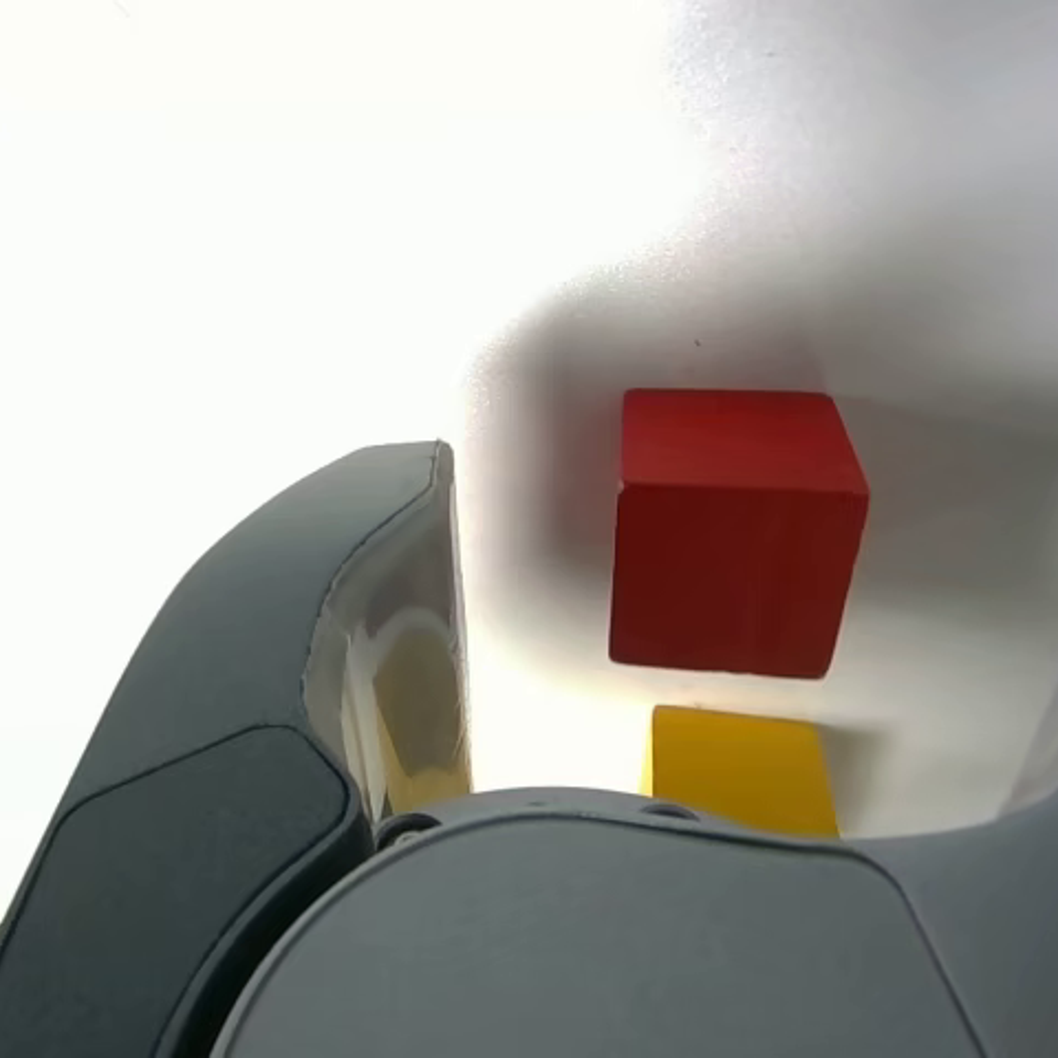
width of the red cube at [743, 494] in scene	3.9cm
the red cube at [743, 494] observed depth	14.1cm
